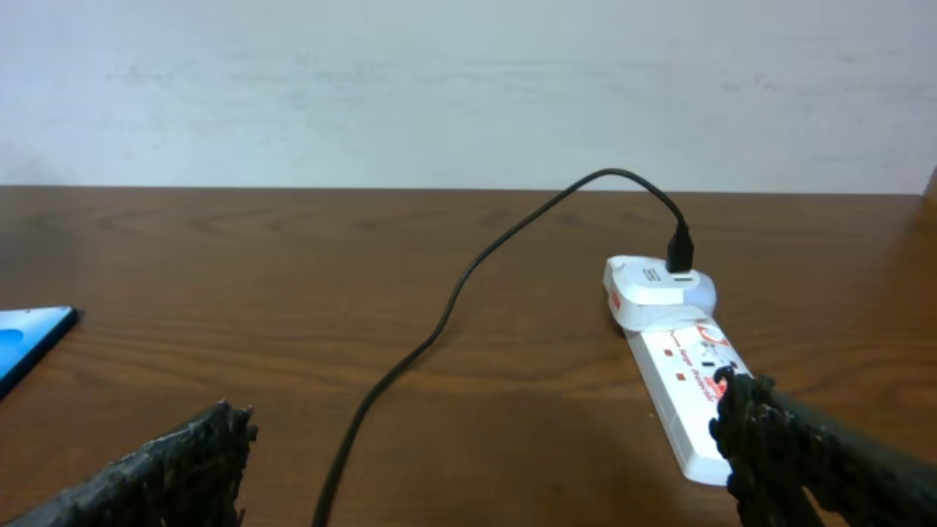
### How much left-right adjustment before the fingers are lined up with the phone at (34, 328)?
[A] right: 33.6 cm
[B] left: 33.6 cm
B

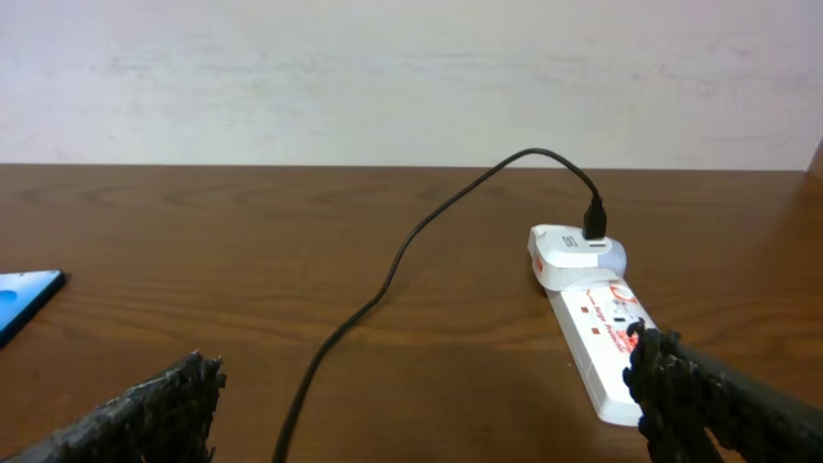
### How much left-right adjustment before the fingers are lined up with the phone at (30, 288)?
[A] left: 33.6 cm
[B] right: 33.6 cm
A

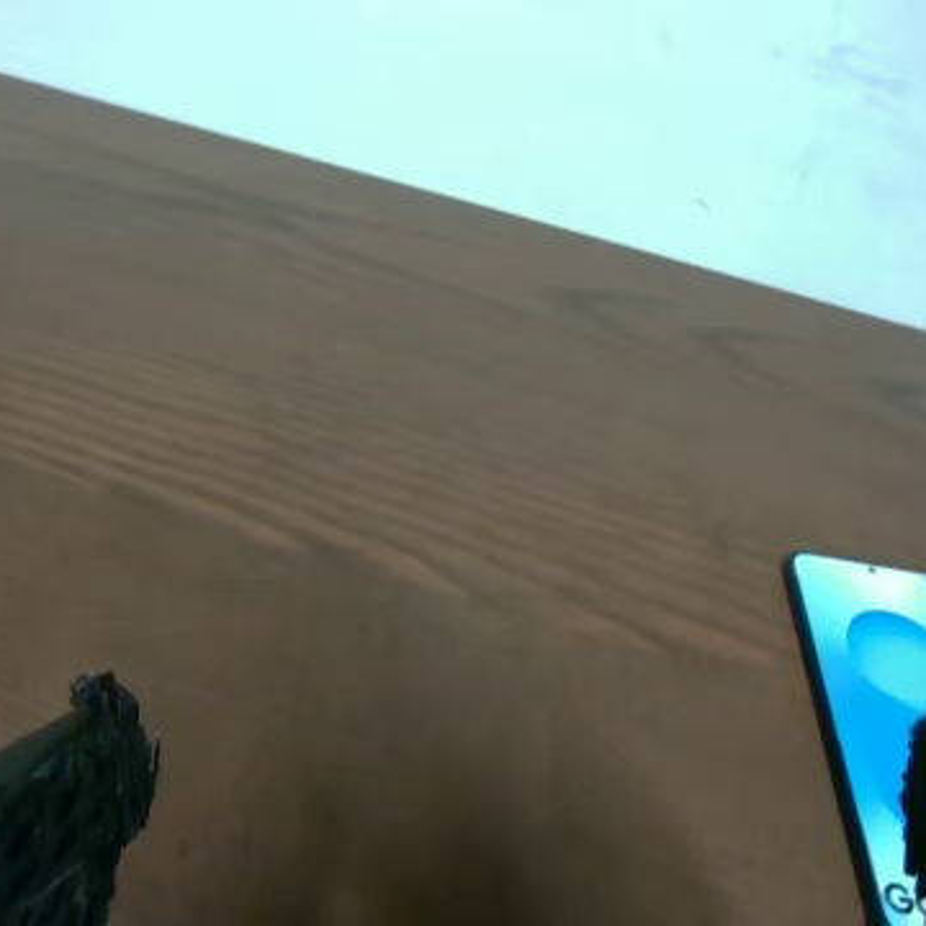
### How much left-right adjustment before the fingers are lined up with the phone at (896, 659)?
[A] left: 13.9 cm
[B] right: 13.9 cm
B

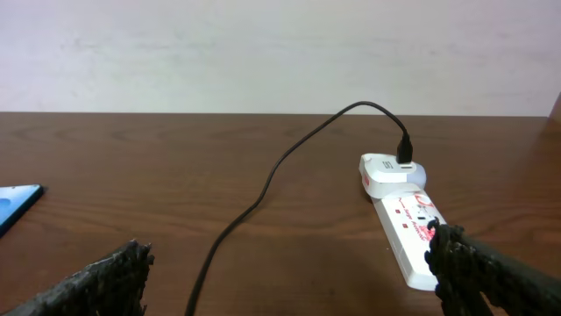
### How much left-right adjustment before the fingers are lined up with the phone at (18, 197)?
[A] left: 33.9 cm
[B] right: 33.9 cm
A

